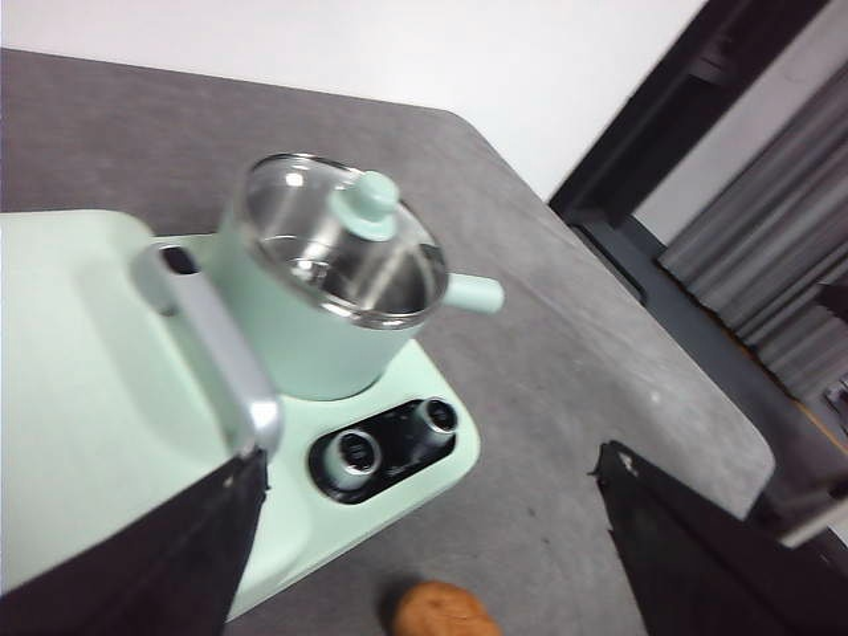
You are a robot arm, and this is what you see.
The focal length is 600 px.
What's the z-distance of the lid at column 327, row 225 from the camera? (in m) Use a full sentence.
The lid at column 327, row 225 has a depth from the camera of 0.402m.
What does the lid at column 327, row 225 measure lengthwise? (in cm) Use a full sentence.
The longest visible dimension of the lid at column 327, row 225 is 15.0cm.
